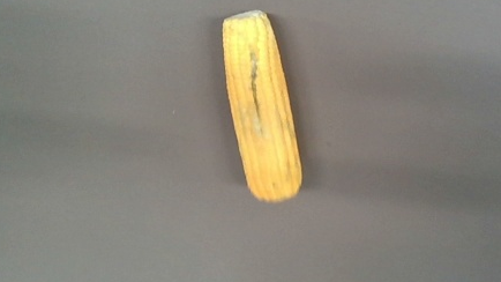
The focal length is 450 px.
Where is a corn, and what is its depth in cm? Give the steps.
Position in the image: (255, 76)
Opposite edges: (242, 13), (278, 200)
Size in the image = √((278 − 242)² + (200 − 13)²) = 190 px
Actual size ≈ 15.2 cm
Distance = focal length × actual size / size in the image = 450 × 15.2 / 190 = 36.0 cm
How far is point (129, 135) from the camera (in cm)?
40.2
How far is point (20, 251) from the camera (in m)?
0.448
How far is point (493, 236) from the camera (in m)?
0.432
